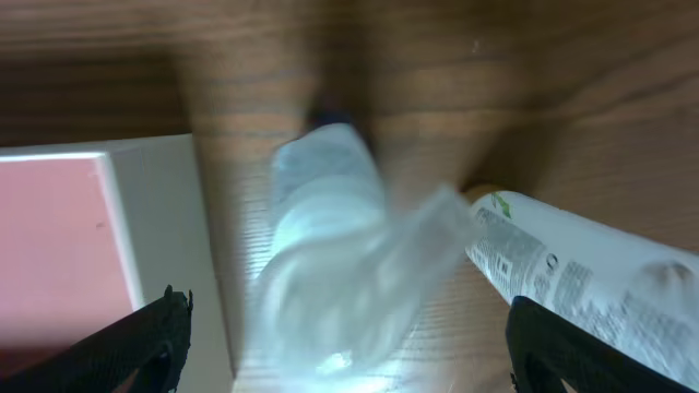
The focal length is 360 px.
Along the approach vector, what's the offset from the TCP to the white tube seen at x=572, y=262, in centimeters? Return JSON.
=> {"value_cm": 4.0}
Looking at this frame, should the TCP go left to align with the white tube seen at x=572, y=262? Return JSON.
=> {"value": false}
